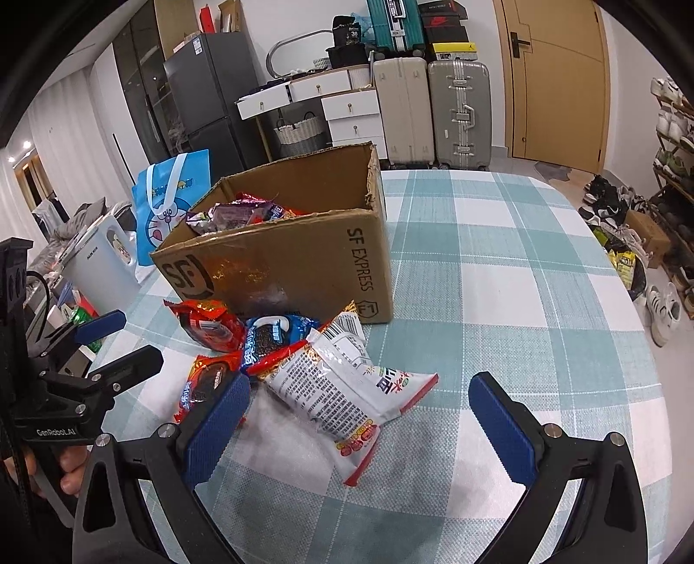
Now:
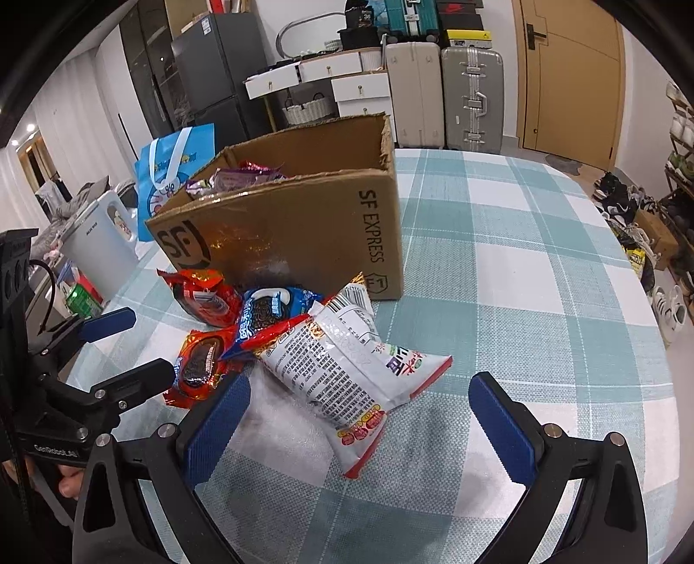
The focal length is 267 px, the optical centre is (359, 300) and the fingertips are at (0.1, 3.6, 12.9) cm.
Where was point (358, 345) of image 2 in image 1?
[350, 368]
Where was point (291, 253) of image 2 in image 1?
[288, 284]
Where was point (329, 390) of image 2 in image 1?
[327, 408]
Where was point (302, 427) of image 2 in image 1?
[304, 441]
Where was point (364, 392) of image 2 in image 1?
[357, 409]
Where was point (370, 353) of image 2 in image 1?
[362, 375]
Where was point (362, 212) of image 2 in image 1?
[351, 248]
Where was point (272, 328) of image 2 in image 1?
[274, 354]
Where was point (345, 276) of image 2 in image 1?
[339, 303]
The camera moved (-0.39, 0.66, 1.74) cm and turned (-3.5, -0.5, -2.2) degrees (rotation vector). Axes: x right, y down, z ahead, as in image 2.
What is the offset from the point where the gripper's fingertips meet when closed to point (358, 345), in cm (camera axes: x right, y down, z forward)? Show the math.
Same point in image 1: (350, 368)
Lens distortion: small
Corrected for the turn = (350, 368) rotated by (3.5, 0.5, 2.2) degrees = (350, 351)
Parallax in x = 350 - 358 = -8 px, too small to triangulate
Depth by eye ≈ 12.3 cm
Right of the camera = (x - centre x) * depth / focal length = (358 - 359) * 12.3 / 267 = 0.0 cm
Down from the camera = (y - centre y) * depth / focal length = (345 - 300) * 12.3 / 267 = 2.1 cm
From the fingertips = (right, down, depth) - fingertips = (0.0, 2.1, 12.3) - (0.1, 3.6, 12.9) = (-0.1, -1.5, -0.6) cm
If I closed now, would that point be between the fingertips? maybe
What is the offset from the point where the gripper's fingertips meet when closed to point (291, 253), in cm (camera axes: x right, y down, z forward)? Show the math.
Same point in image 1: (288, 284)
Lens distortion: too large to triangulate
Depth by eye ≈ 17.8 cm
Right of the camera ≈ -4.7 cm
Down from the camera ≈ -3.3 cm
From the fingertips = (right, down, depth) - fingertips = (-4.7, -3.3, 17.8) - (0.1, 3.6, 12.9) = (-4.8, -6.9, 4.9) cm
If I closed now, would that point be between the fingertips? no
